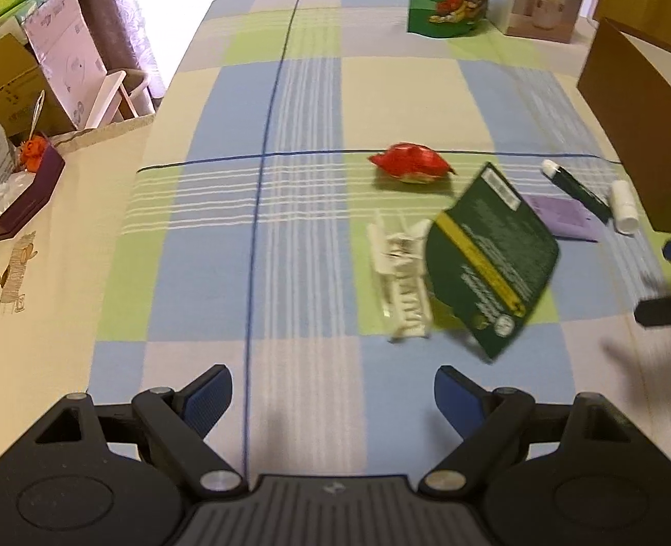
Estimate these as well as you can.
In this image, the depth of the spot at pixel x=386, y=428 is roughly 8 inches.
The checked cloth seen at x=300, y=103 lies at roughly 14 inches from the camera.
The camera's distance to the spot at pixel x=13, y=270 comes out to 24 inches.
Measured point to point, the checked cloth seen at x=300, y=103 and the spot at pixel x=445, y=248 are 9 inches apart.
Measured in 3D, the distance from the spot at pixel x=386, y=428 to the spot at pixel x=602, y=37 is 19 inches.
Between the spot at pixel x=84, y=386 and the spot at pixel x=450, y=387, the more distant from the lens is the spot at pixel x=84, y=386.
In the comparison between the spot at pixel x=494, y=96 and the spot at pixel x=445, y=248, the closer to the camera is the spot at pixel x=445, y=248.
